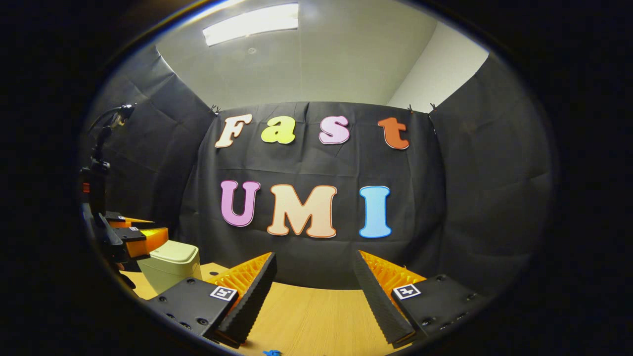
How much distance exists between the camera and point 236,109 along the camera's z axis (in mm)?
1119

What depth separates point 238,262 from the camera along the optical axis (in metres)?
0.794

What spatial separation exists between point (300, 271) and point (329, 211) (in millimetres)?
378

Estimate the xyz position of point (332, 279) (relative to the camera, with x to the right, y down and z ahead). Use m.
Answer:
(0.096, 0.484, 0.707)

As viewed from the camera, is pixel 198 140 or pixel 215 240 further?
pixel 198 140

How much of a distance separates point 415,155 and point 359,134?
0.368 m

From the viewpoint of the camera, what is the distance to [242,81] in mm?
1776

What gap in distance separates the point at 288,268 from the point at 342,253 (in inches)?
11.53

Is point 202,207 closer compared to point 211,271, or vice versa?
point 211,271

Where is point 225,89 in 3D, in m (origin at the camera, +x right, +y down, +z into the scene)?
(-1.474, -1.991, 1.887)

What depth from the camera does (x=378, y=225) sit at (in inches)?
28.41

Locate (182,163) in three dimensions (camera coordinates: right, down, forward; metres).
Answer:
(-0.971, -0.251, 0.897)

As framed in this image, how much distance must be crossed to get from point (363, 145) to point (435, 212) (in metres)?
0.605

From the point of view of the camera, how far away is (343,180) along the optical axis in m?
0.818

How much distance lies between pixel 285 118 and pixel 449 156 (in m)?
1.116

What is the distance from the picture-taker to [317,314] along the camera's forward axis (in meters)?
0.486

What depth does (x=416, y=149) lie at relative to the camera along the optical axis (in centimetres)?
81.9

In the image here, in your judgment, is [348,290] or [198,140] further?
[198,140]

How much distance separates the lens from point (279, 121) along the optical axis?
39.41 inches

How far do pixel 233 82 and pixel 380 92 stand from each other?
2360 mm

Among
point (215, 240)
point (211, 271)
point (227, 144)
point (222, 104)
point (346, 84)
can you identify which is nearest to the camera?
point (211, 271)

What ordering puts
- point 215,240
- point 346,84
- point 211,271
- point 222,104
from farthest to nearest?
point 222,104
point 346,84
point 215,240
point 211,271

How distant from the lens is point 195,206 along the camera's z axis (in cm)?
91.1
